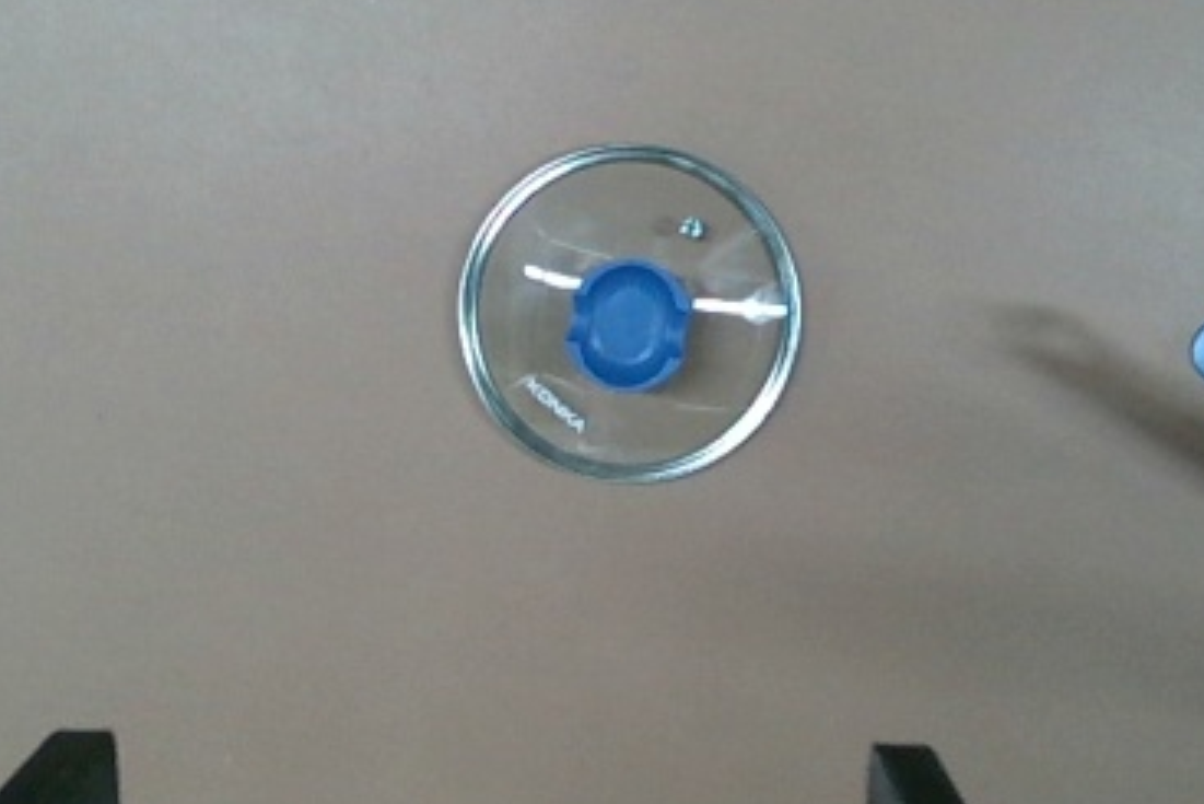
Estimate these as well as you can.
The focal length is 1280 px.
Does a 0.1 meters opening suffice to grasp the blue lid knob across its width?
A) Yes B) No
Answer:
A
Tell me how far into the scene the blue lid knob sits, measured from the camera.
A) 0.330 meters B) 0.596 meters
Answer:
B
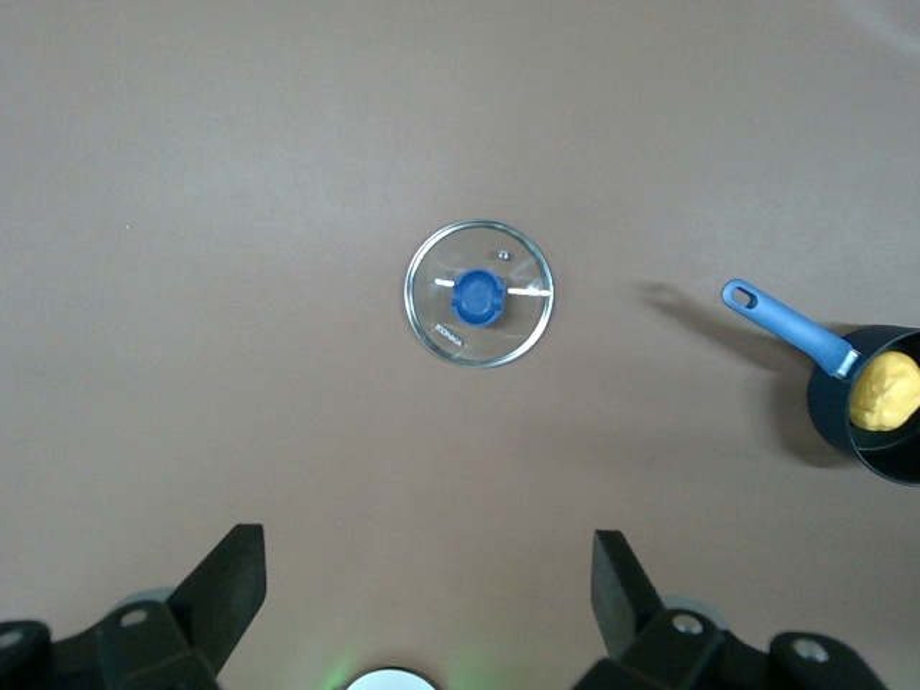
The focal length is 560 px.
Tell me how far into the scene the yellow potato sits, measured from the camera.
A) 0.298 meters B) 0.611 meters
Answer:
B
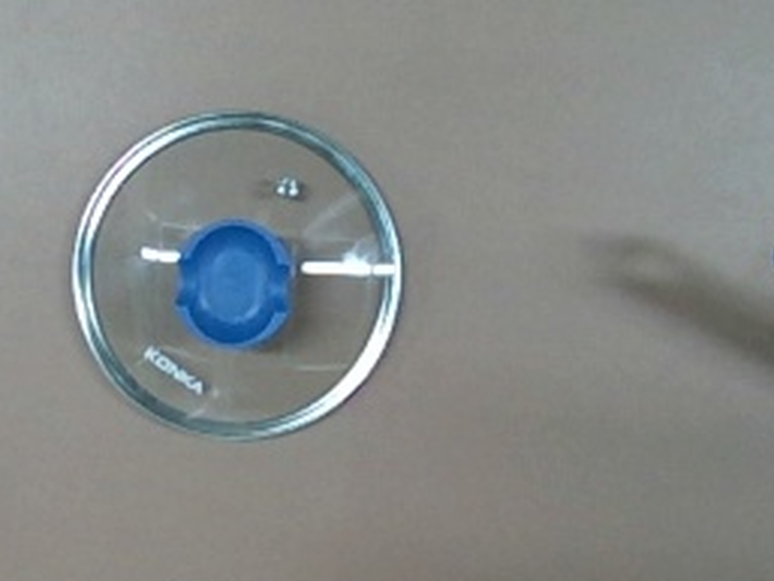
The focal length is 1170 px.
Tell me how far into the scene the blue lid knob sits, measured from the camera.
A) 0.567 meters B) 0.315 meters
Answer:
A
